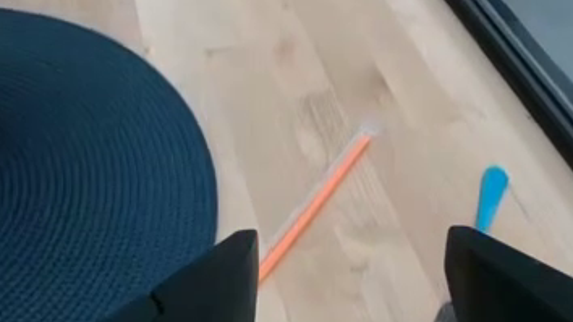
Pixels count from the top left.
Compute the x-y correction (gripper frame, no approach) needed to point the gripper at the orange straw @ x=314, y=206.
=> 0.001 m to the left and 0.099 m down
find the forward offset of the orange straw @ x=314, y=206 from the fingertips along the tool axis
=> 0.224 m
